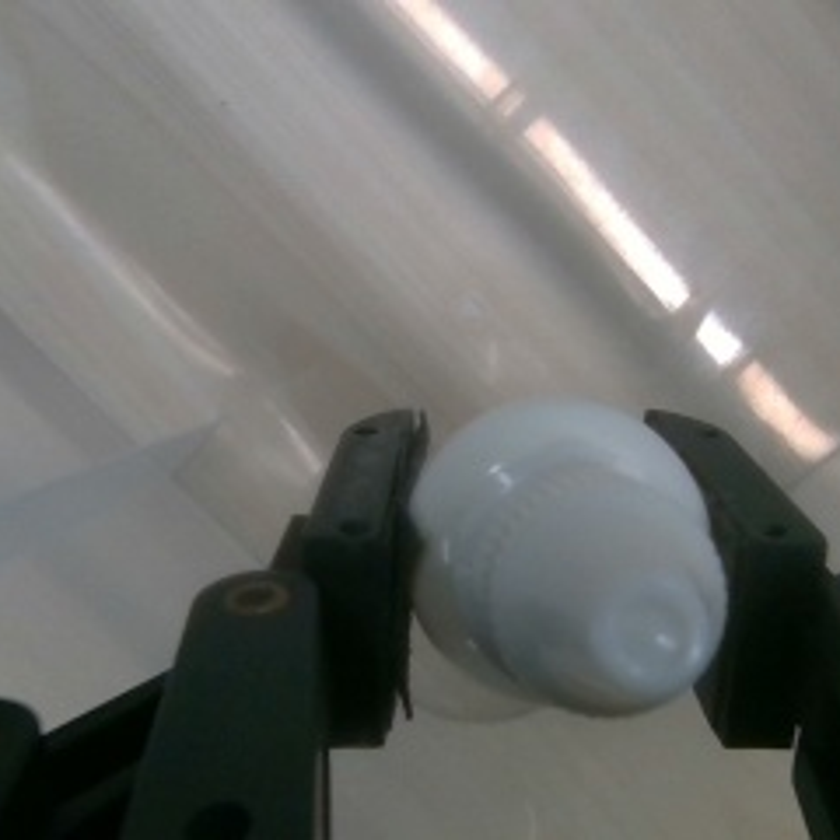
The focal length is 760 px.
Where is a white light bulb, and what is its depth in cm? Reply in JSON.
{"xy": [565, 565], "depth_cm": 6.8}
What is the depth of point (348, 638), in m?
0.075
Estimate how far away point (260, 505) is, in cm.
16.1
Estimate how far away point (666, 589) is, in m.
0.066
